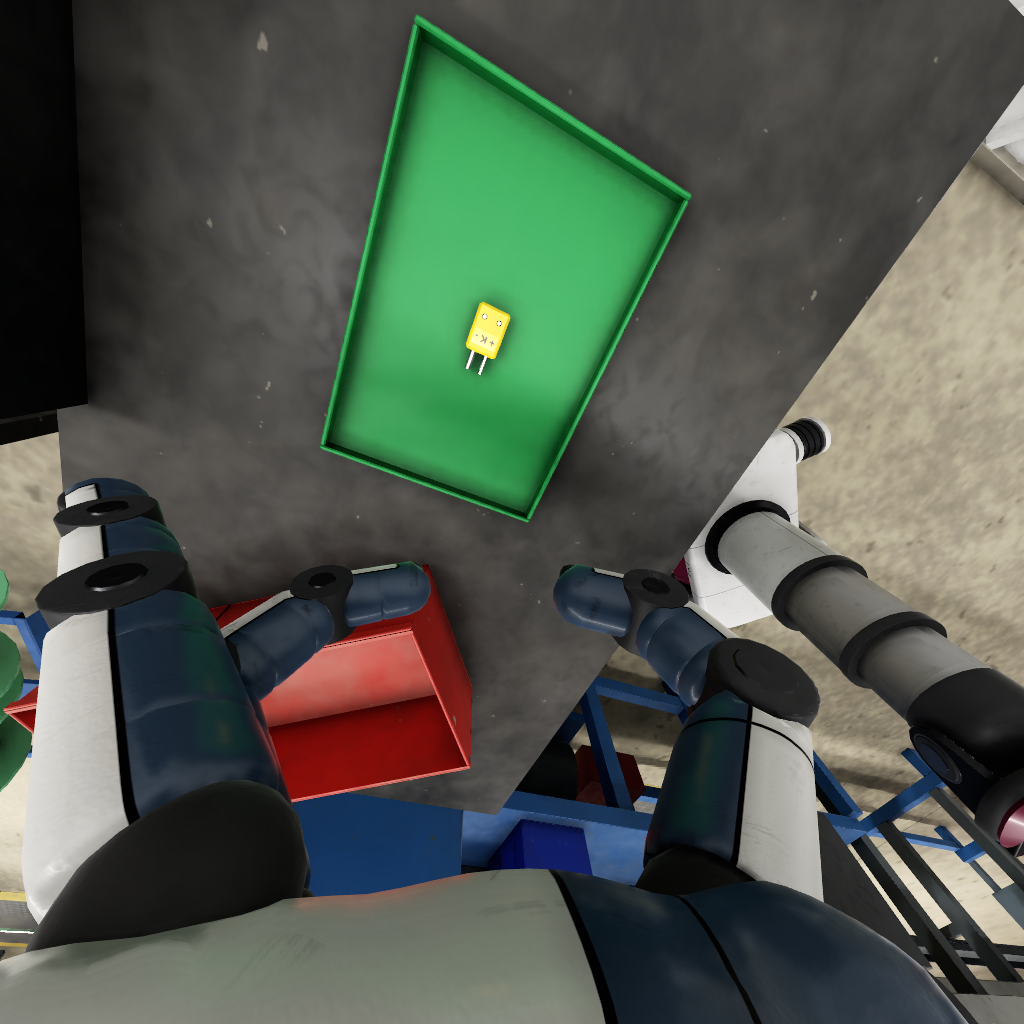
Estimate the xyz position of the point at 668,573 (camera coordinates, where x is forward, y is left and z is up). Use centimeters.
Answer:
(42.6, -18.1, -7.1)

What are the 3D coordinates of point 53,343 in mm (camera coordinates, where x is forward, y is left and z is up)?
(266, 332, 122)

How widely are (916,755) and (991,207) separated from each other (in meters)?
2.903

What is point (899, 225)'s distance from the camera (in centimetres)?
29.1

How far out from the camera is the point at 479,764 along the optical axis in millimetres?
560

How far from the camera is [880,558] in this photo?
1.638m

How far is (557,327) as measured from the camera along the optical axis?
302mm

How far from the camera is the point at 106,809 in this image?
33mm

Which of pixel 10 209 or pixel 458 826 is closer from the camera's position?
pixel 10 209

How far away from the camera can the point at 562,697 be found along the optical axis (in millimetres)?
507

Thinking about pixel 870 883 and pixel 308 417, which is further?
pixel 870 883

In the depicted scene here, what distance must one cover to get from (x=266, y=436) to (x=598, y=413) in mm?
299

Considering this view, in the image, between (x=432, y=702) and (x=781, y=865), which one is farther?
(x=432, y=702)

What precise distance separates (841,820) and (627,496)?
2.189 m

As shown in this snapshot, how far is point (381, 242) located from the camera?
270 mm

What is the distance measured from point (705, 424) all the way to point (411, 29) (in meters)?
0.349

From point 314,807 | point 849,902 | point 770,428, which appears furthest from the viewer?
point 849,902

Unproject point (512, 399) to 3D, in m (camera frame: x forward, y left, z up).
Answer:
(0.325, 0.000, 0.099)

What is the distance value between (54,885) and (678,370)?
38.4cm

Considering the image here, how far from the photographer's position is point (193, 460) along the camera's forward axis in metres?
0.333

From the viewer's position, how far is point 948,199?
1.069 m

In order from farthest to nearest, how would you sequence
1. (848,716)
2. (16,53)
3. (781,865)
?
(848,716)
(16,53)
(781,865)

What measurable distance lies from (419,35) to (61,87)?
0.219 metres
